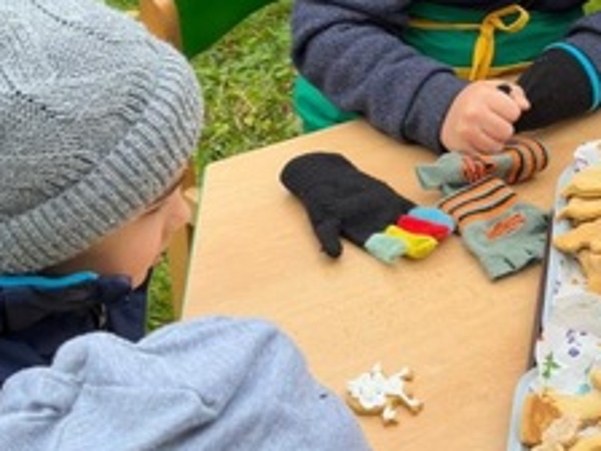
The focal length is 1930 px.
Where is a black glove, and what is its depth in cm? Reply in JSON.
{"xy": [342, 199], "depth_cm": 171.4}
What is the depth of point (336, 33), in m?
1.855
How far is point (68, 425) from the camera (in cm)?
114.5
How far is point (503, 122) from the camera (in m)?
1.756
